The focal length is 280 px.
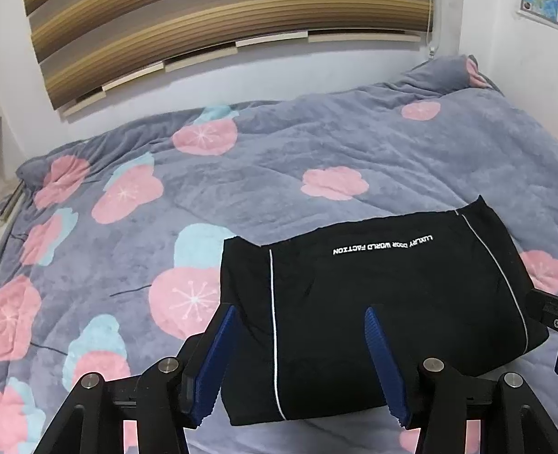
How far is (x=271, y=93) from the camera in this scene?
3.239 ft

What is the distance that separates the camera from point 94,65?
70.8cm

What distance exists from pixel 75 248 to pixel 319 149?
0.754m

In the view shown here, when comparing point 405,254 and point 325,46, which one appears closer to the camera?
point 405,254

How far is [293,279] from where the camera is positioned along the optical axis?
49.5 centimetres

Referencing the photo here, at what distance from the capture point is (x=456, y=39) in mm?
711

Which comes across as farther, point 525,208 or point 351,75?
point 351,75

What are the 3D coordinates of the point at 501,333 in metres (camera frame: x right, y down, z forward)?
(0.351, 0.171, 0.323)

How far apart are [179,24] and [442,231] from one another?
955 millimetres

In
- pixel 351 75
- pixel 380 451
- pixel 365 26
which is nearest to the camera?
pixel 380 451

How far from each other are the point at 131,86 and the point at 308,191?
2.551 ft

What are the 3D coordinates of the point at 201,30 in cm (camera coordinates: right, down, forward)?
(-26.5, -63.2, 72.9)

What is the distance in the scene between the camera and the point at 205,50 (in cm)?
79.7

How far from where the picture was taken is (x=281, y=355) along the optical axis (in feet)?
1.316

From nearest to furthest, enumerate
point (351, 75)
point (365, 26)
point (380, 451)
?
point (380, 451) < point (365, 26) < point (351, 75)

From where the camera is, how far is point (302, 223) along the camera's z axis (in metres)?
0.595

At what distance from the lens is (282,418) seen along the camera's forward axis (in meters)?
0.334

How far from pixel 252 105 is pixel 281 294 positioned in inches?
29.92

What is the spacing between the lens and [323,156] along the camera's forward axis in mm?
754

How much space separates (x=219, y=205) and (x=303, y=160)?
25.5 cm

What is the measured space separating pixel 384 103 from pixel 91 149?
3.633ft

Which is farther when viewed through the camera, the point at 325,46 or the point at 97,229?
the point at 325,46

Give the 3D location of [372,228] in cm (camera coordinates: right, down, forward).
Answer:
(18.7, 0.2, 54.5)
